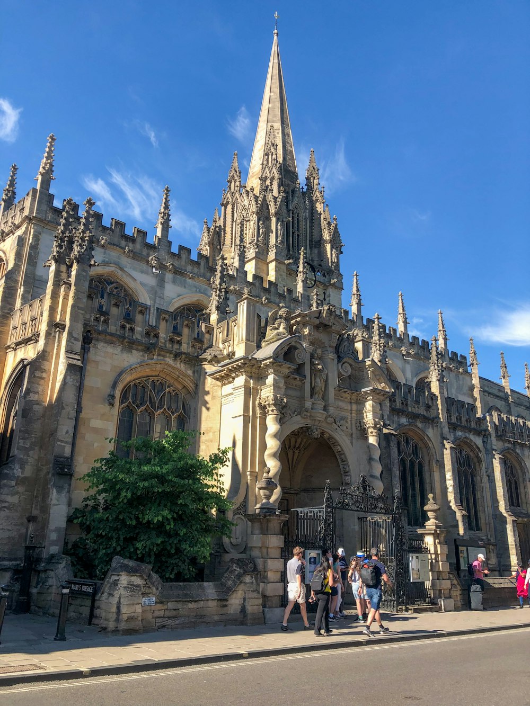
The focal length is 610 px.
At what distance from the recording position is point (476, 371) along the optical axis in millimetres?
43656

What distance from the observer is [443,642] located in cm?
1305

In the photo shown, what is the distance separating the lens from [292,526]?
21.4 m

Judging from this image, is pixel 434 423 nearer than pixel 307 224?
Yes

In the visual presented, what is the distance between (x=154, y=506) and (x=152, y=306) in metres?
16.6

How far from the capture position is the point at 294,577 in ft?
46.0

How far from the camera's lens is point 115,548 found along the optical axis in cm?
1505

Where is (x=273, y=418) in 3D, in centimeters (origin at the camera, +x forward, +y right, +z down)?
(1809, 24, 196)

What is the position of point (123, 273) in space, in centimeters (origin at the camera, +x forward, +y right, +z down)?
(2997, -700, -392)

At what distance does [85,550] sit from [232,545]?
3.97 metres

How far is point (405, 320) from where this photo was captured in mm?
47812

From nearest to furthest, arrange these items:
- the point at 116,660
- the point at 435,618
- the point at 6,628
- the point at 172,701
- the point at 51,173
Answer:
the point at 172,701
the point at 116,660
the point at 6,628
the point at 435,618
the point at 51,173

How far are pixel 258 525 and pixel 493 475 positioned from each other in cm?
2302

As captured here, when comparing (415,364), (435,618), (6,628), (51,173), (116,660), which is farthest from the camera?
(415,364)

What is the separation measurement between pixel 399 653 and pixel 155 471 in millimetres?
6958

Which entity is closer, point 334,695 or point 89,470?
point 334,695

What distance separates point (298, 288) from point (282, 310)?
57.7 ft

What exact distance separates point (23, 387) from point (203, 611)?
890 centimetres

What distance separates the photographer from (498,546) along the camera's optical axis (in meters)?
33.0

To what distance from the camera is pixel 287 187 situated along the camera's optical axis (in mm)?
47406

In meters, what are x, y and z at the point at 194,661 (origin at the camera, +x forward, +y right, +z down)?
(9.73, -1.13, 4.95)

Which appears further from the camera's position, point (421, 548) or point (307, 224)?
point (307, 224)

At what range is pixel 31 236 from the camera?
26797mm
